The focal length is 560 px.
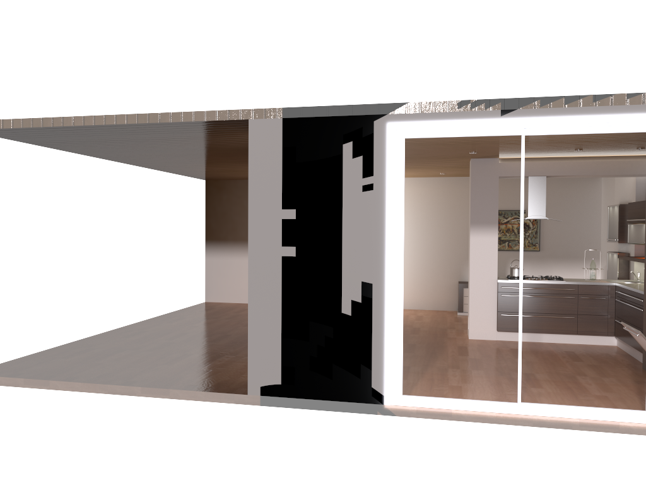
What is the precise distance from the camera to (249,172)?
546 cm

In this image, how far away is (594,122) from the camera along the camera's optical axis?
4.79 meters

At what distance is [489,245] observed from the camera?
8.31 m

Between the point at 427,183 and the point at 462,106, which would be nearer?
the point at 462,106

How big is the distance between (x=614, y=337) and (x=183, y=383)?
5994mm

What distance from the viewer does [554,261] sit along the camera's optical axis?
10.9 m

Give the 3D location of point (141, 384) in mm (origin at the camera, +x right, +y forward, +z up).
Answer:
(-1902, 5867, -1485)

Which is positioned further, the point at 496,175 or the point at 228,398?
the point at 496,175

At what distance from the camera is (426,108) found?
5.08 metres

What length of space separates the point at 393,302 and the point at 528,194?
4078mm

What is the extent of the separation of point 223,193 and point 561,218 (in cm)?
700

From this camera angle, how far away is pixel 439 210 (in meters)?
11.3

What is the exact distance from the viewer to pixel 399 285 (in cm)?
520

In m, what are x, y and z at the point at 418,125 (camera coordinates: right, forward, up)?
(0.87, 5.11, 1.06)

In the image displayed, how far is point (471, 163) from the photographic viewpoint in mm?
8343

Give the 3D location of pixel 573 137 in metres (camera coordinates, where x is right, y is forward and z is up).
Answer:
(2.86, 6.38, 1.20)

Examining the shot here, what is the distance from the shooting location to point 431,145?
707 cm

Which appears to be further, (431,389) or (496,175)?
(496,175)

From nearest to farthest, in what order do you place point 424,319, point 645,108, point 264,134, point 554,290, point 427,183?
point 645,108 → point 264,134 → point 554,290 → point 424,319 → point 427,183

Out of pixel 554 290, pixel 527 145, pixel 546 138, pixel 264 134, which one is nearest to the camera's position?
pixel 264 134

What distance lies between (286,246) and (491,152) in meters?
3.72

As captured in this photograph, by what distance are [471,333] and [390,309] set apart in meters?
3.65

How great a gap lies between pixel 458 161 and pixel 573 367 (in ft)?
11.7
